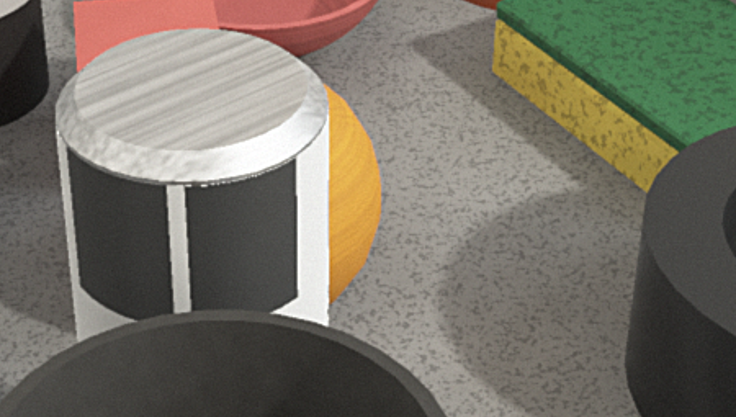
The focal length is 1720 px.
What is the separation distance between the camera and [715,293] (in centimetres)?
41.9

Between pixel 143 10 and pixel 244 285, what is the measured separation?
0.750 ft

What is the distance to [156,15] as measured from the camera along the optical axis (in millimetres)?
534

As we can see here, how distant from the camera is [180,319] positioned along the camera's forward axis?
30.9 cm

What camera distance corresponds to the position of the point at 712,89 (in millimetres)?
533

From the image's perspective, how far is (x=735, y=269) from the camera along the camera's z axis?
0.427 m

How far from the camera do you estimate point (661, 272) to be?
0.426m

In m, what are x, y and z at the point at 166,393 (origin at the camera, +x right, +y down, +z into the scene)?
(-0.037, 0.034, 0.314)

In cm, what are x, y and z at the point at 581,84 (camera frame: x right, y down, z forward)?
(6.7, -3.9, 54.8)

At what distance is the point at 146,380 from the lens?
31.1 centimetres

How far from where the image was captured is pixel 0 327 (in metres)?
0.478
